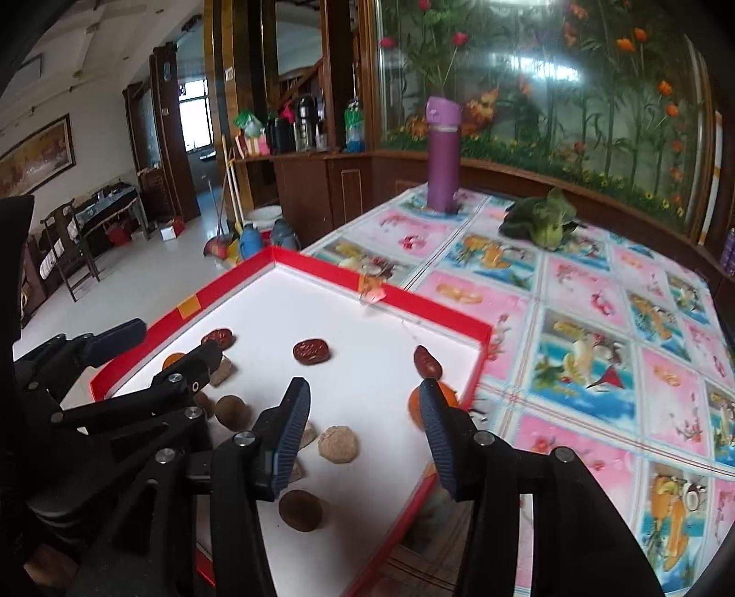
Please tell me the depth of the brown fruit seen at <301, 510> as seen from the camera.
0.12 m.
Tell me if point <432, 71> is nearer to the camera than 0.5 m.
Nope.
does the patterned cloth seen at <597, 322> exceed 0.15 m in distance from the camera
Yep.
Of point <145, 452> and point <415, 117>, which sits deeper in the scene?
Point <415, 117>.
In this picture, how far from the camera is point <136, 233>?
2.80 m.
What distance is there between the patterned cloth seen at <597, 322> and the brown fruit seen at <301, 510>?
0.35 m.
